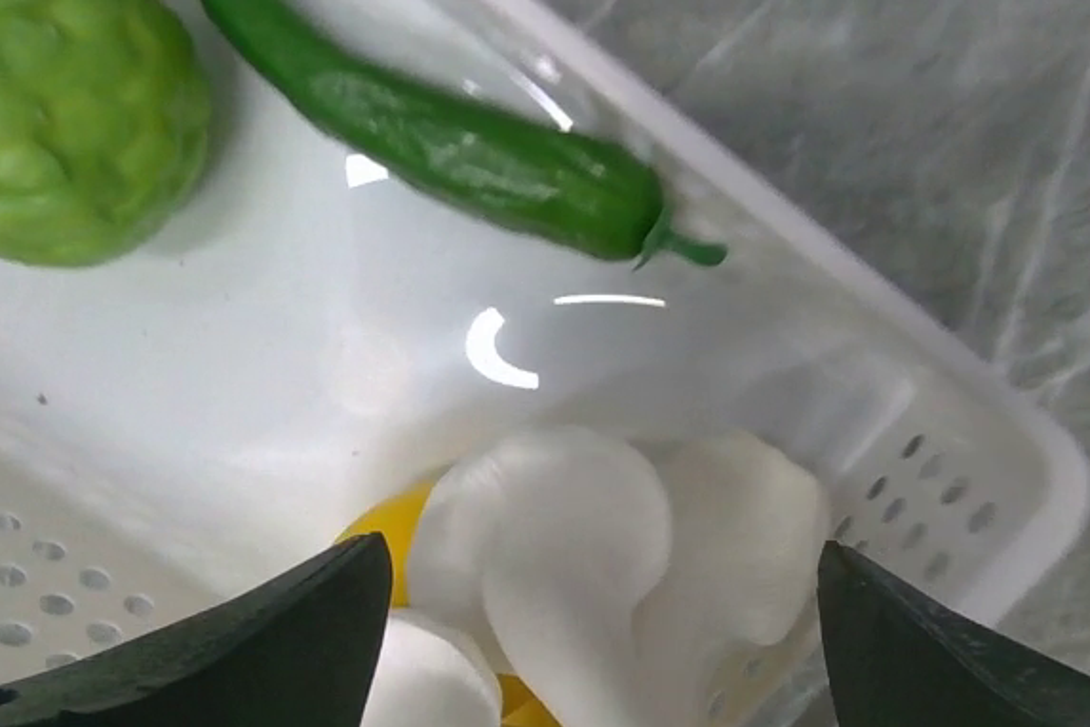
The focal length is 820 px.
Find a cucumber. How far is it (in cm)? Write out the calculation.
Pixel: (480, 153)
Endpoints: (234, 47), (726, 256)
Apparent size = √((726 - 234)² + (256 - 47)²) = 535 px
True size ≈ 13.2 cm
Depth = focal length × true size / apparent size = 820 × 13.2 / 535 = 20.2 cm
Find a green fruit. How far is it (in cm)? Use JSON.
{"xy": [23, 115], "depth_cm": 16.5}
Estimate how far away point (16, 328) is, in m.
0.242
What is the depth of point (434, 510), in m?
0.180
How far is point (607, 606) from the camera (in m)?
0.169
